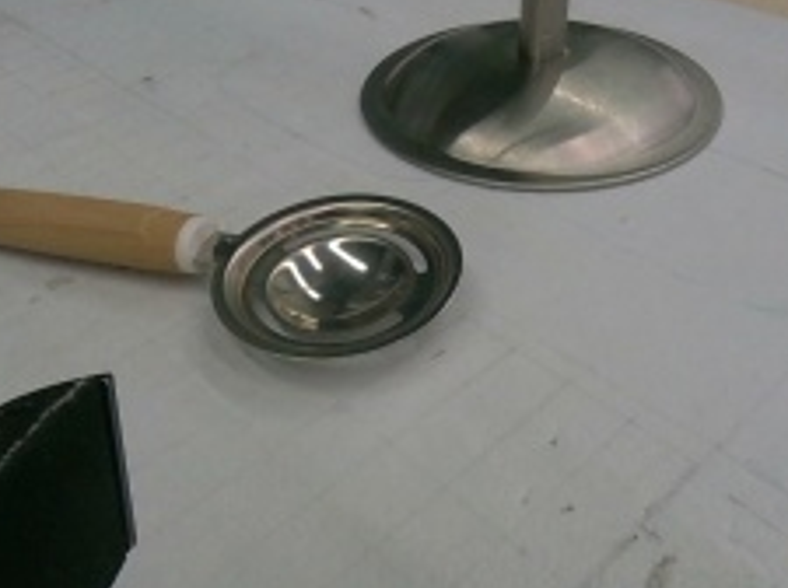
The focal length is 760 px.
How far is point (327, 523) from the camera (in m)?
0.17
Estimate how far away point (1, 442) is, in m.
0.07
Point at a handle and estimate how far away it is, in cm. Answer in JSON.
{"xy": [131, 236], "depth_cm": 23.0}
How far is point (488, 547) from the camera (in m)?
0.17
